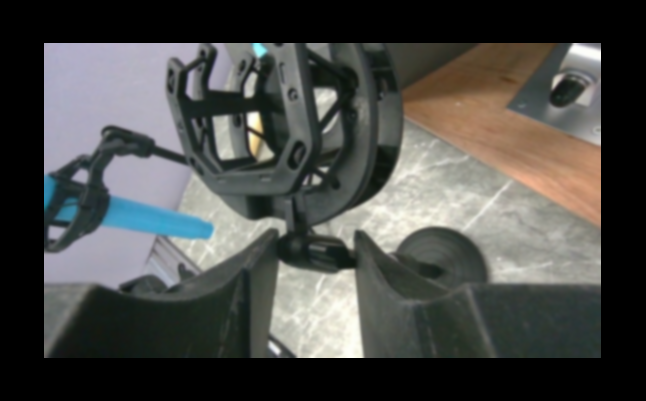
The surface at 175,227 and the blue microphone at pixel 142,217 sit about 4.4 centimeters from each other.
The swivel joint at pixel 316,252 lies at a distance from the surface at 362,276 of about 2.4 centimeters.
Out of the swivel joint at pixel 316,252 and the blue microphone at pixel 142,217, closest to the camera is the swivel joint.
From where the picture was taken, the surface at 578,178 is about 28.1 centimeters away.
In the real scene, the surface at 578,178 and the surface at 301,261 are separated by 30.7 centimeters, point to point.
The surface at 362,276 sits 11.2 centimeters from the camera.
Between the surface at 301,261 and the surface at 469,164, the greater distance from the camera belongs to the surface at 469,164.
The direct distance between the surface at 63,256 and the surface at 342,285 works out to 65.3 centimeters.
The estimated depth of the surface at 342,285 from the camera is 42.1 centimeters.
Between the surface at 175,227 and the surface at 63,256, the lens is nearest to the surface at 175,227.
